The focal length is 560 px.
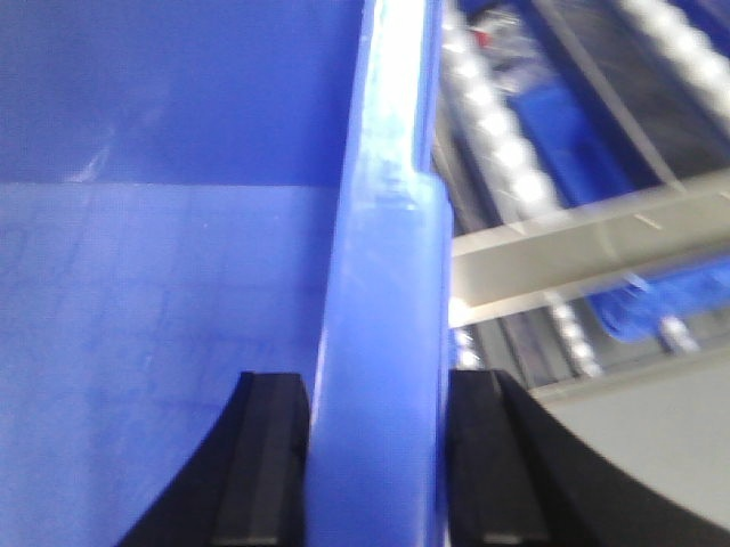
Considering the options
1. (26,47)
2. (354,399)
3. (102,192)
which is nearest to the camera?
(354,399)

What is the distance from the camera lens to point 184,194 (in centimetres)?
31.4

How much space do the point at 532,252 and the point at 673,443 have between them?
2.820 ft

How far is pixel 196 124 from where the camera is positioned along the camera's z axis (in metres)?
0.28

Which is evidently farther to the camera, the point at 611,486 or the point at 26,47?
the point at 26,47

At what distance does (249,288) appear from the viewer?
29.2 cm

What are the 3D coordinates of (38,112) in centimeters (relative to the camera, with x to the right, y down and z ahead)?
(-15.3, -6.7, 26.8)

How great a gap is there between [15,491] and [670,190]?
1.282 feet

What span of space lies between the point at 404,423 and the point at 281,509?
0.092 feet

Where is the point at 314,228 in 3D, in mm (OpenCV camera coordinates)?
(-27, -14, 300)

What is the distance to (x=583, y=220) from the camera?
13.90 inches

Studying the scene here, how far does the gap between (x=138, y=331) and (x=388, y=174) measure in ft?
0.69

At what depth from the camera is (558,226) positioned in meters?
0.35

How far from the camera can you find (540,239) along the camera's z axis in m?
0.36

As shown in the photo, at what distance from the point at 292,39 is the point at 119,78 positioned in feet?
0.27

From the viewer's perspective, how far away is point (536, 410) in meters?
0.10

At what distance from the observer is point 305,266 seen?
0.961ft

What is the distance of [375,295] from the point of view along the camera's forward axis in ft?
0.36

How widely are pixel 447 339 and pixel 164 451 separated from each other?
0.646 ft

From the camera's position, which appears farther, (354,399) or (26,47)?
(26,47)

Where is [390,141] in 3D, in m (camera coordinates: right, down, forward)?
(0.006, -0.025, 0.124)

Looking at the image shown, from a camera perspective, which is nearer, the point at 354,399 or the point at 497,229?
the point at 354,399

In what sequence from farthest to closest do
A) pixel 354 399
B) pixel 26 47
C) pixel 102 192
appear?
pixel 102 192, pixel 26 47, pixel 354 399
